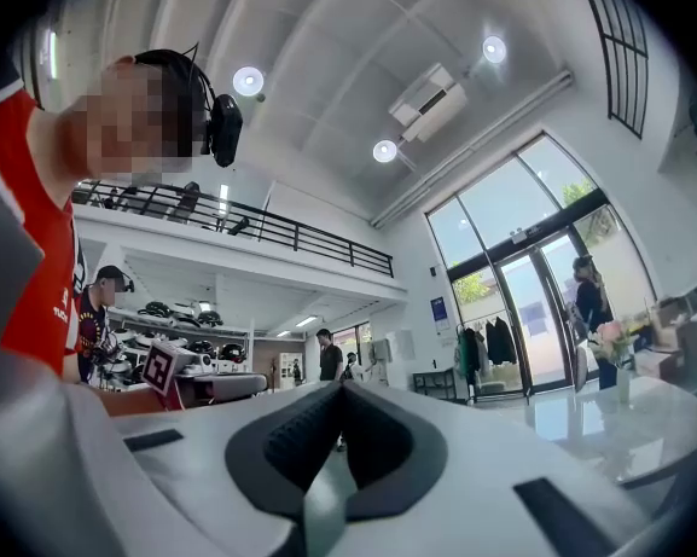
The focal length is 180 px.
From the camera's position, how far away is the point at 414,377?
3139mm

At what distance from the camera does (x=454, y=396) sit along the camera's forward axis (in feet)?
8.313

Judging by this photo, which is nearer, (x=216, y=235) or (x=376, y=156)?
(x=216, y=235)

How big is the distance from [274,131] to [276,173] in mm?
1058

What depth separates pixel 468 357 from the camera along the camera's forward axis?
8.311 ft

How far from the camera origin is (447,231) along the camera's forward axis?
3758 millimetres

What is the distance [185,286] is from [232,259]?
1.853 meters

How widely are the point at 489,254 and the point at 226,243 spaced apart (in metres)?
4.340

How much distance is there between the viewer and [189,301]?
3.266 meters

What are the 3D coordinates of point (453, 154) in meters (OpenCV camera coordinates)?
(2.136, -2.540, 3.029)

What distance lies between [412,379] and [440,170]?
14.110 ft

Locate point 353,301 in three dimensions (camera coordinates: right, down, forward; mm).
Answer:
(121, 569, 4482)

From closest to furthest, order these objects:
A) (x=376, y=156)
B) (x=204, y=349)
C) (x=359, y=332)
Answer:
1. (x=204, y=349)
2. (x=376, y=156)
3. (x=359, y=332)

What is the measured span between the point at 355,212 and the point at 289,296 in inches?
104.80

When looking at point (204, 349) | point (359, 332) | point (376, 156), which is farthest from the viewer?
point (359, 332)

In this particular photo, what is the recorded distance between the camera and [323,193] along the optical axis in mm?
4074

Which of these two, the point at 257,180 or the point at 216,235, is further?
the point at 257,180

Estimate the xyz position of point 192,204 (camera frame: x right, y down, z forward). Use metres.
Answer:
(-2.576, -1.257, 2.355)

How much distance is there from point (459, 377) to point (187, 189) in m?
5.468

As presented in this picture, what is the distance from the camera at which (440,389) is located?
2741 mm

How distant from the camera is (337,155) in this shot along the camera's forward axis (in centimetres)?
399.4

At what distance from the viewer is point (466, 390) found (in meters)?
2.438
